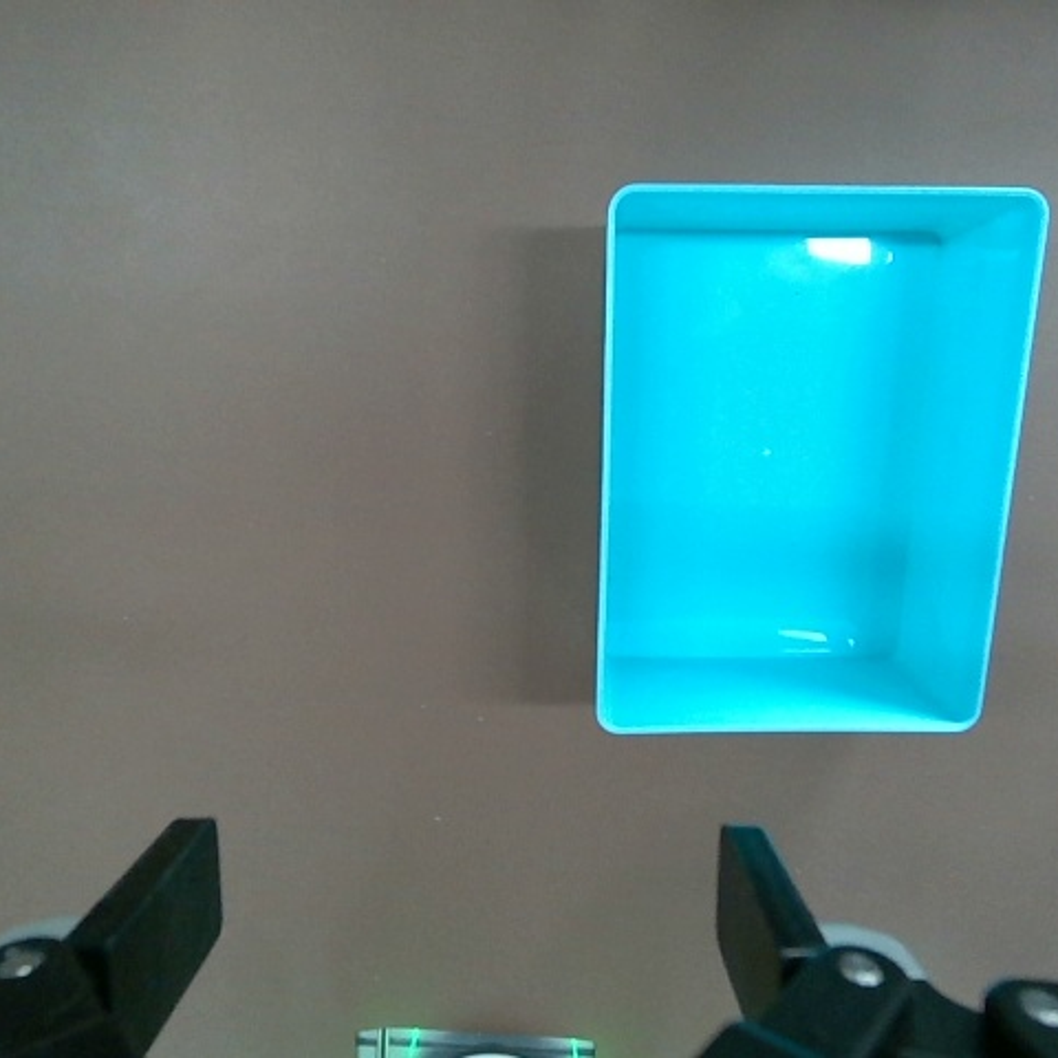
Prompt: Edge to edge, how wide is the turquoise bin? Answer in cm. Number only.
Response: 25.1

